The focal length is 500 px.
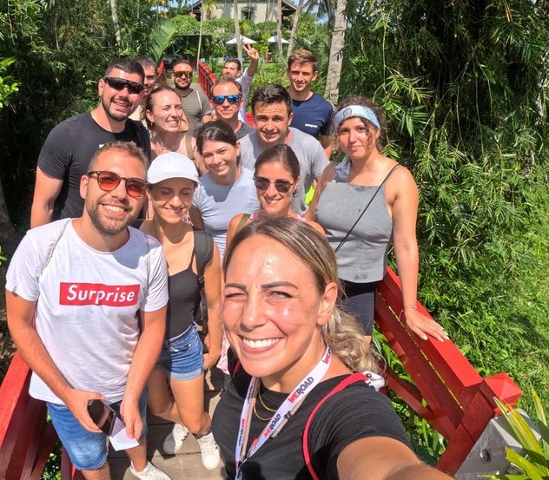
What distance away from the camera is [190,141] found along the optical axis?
408 centimetres

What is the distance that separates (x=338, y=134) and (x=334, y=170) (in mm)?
345

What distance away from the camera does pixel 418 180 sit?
12.9 ft

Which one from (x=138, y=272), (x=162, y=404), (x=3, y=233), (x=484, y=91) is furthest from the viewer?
(x=3, y=233)

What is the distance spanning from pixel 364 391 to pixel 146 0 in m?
32.8

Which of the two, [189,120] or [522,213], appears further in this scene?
[189,120]

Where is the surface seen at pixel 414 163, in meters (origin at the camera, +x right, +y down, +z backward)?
(1.13, -0.63, -4.09)

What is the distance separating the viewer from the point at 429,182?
3955 millimetres

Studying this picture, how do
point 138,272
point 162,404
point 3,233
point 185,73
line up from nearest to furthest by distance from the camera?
point 138,272 < point 162,404 < point 185,73 < point 3,233

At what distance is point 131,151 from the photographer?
2.00 metres

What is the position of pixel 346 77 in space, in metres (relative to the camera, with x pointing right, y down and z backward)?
(0.62, -1.44, -4.35)

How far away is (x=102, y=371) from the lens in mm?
2160

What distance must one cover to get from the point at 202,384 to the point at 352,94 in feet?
9.25

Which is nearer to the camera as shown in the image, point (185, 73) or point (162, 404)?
point (162, 404)

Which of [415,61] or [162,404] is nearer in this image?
[162,404]

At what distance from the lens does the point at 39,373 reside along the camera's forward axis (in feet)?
6.65

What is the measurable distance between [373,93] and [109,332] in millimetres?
2935

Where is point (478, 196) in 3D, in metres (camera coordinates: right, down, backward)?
(1.50, -0.33, -3.78)

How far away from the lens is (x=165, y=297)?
220 cm

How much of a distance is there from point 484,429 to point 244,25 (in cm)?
4353

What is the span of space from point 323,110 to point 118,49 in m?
8.36

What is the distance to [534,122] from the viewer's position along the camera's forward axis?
388 centimetres

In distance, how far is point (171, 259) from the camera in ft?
8.11
